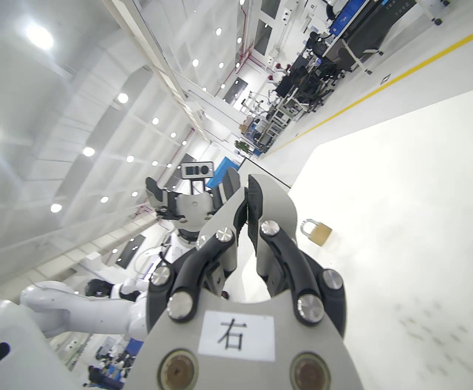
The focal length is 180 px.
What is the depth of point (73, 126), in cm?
309.0
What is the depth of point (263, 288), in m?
0.48
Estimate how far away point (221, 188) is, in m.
0.28
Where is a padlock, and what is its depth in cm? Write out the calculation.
Pixel: (316, 232)
Opposite edges: (309, 240), (319, 222)
Apparent size = √((319 - 309)² + (240 - 222)²) = 21 px
True size ≈ 4.3 cm
Distance from the camera = focal length × true size / apparent size = 180 × 4.3 / 21 = 36.9 cm
